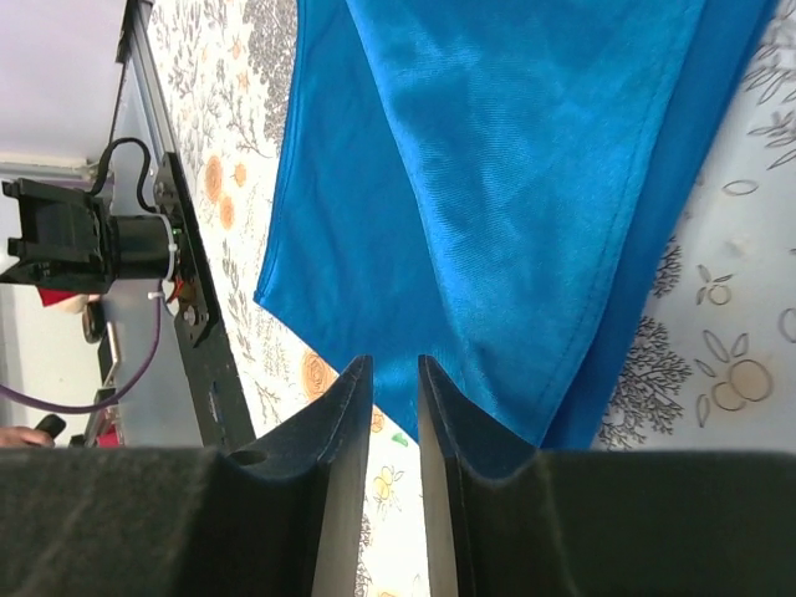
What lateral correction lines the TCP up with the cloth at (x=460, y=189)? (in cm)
2.6 cm right, roughly.

